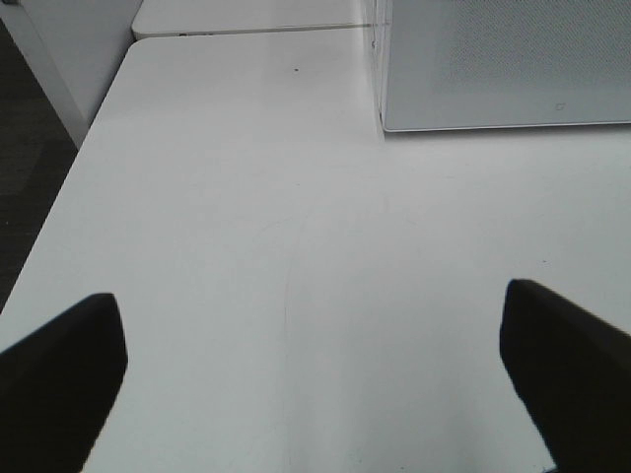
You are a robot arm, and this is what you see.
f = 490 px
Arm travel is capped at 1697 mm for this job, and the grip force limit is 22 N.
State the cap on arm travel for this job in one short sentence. Arm travel is capped at 1697 mm.
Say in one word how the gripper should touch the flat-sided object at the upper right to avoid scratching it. Gently
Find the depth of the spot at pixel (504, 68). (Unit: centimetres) 46.3
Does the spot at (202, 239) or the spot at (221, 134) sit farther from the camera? spot at (221, 134)
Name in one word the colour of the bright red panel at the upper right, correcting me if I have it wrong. Grey
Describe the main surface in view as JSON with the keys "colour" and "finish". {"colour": "white", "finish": "smooth"}
